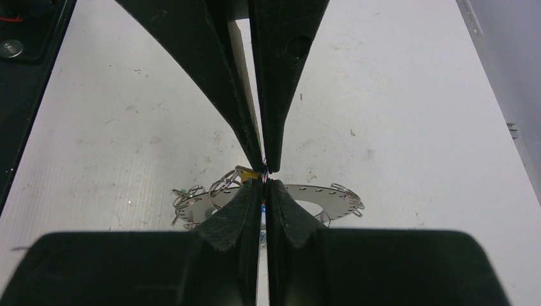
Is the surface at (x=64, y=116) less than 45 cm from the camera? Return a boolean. True
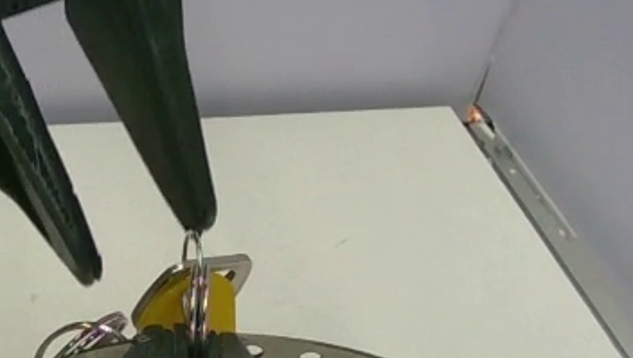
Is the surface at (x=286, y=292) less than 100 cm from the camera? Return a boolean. True
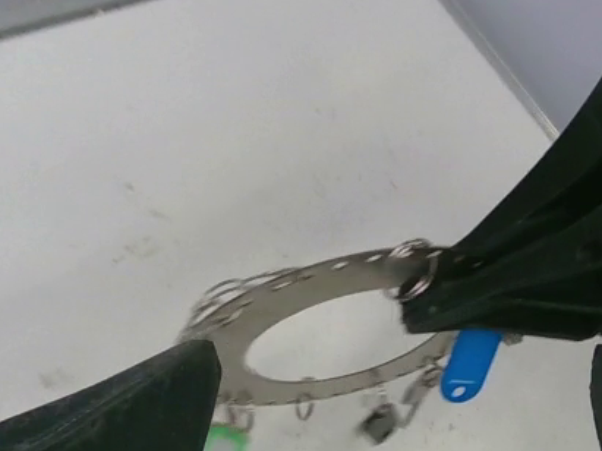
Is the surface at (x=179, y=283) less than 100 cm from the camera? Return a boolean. True
